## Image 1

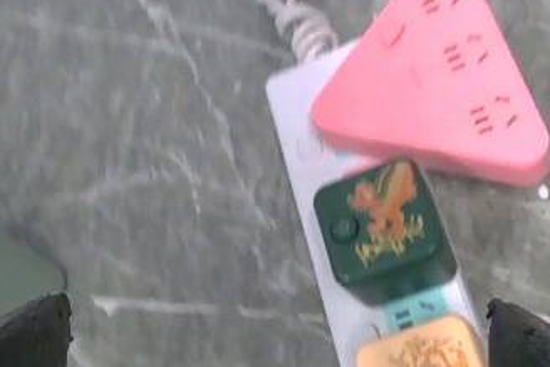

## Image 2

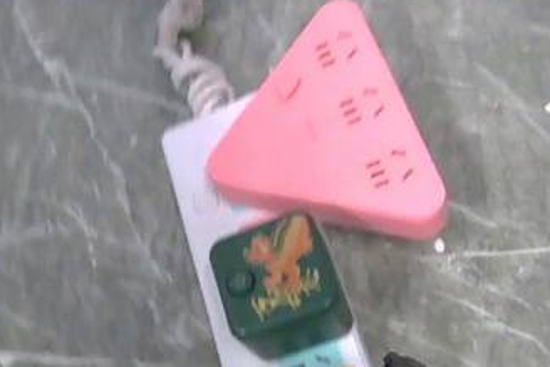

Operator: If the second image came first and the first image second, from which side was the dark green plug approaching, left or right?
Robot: left
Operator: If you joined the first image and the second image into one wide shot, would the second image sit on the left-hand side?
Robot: no
